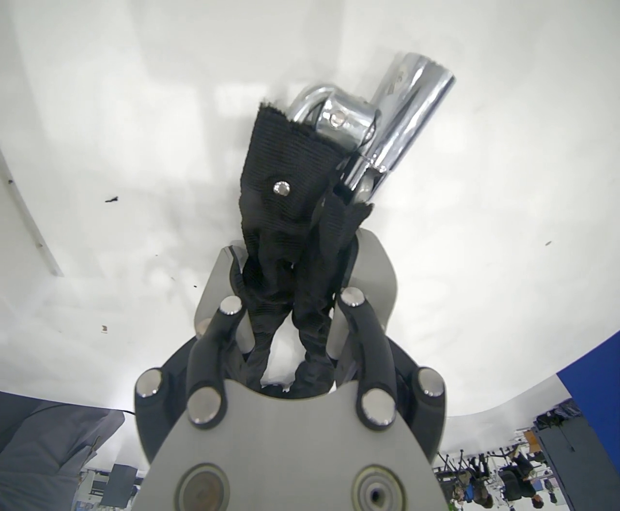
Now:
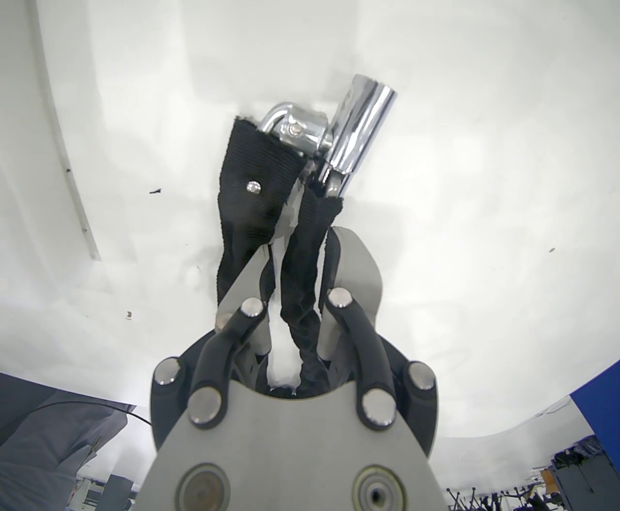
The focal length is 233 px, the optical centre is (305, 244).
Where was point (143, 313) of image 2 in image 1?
[119, 325]
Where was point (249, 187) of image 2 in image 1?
moved
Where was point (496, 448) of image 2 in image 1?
[482, 413]
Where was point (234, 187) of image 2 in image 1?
moved
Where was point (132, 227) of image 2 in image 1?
[92, 239]
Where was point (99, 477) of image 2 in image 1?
[102, 468]
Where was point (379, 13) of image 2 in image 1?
out of view
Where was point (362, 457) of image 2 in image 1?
on the gripper
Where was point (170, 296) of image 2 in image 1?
[146, 308]
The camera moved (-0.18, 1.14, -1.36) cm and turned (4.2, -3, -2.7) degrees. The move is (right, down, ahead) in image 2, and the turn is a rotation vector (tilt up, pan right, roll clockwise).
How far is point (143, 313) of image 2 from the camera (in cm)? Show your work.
Same point in image 1: (119, 325)
Lens distortion: too large to triangulate
Estimated depth ≈ 18.3 cm
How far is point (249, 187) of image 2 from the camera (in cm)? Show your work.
Same point in image 1: it moved, so can't triangulate
Estimated depth ≈ 10.7 cm
